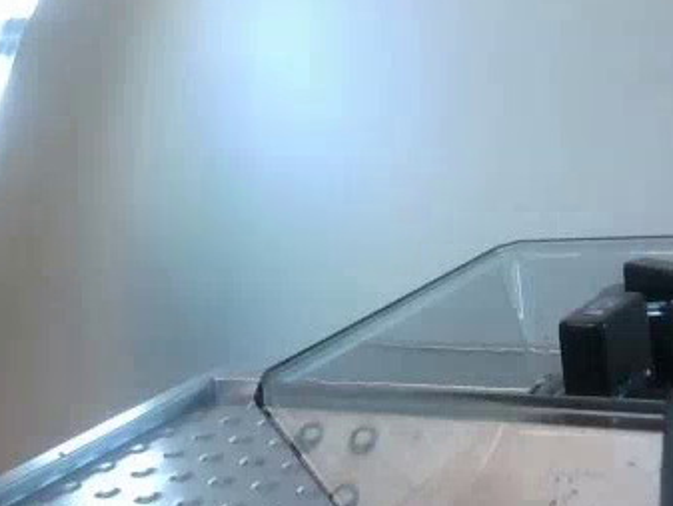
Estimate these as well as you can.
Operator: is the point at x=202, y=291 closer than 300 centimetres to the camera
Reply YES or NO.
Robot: YES
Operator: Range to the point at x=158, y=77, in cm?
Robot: Depth: 132.6 centimetres.
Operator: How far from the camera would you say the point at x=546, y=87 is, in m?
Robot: I'd say 1.112 metres.
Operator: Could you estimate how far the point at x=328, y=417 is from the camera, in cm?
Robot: Somewhere near 29.2 centimetres.
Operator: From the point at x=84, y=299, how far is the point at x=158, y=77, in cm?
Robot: Just about 29.1 centimetres.
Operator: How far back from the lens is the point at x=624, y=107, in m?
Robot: Looks like 1.081 metres.
